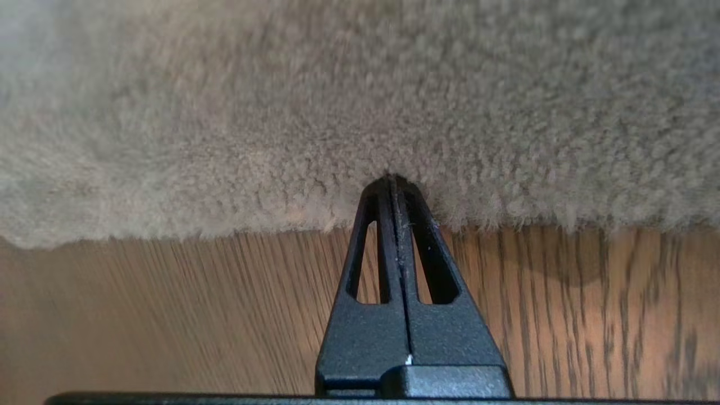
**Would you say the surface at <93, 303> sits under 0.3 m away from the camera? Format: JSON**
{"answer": true}

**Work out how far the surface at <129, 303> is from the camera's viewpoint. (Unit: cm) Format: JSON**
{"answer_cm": 19.6}

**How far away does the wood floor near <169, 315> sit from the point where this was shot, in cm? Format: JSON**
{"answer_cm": 19.2}

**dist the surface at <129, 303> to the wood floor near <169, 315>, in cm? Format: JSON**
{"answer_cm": 2.5}

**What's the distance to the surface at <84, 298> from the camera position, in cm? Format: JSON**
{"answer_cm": 20.6}

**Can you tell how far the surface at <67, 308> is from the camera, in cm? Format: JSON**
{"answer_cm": 21.4}

